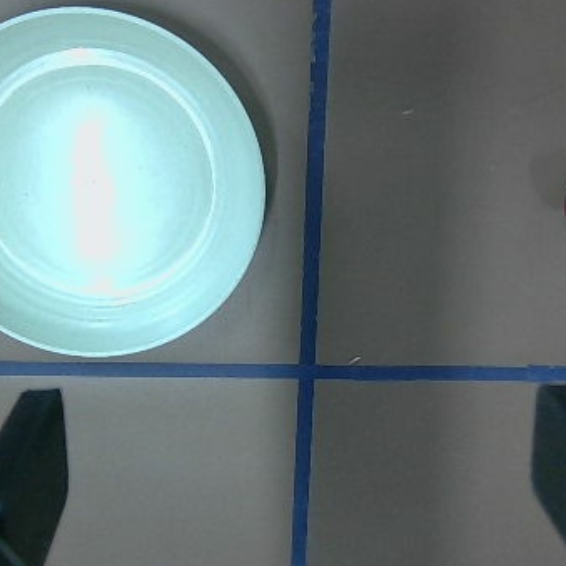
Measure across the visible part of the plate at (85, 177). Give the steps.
True size: about 19.7 cm
Edges: (61, 353), (110, 11)
Size in the image = sqrt((110 - 61)^2 + (353 - 11)^2) = 345 px
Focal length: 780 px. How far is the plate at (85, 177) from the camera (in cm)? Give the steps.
Depth = focal length * true size / size in the image = 780 * 19.7 / 345 = 44.5 cm
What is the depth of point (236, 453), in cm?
50.6
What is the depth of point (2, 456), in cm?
11.8
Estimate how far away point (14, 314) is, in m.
0.457
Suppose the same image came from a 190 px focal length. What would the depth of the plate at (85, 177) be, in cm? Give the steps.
Depth = focal length * true size / size in the image = 190 * 19.7 / 345 = 10.8 cm
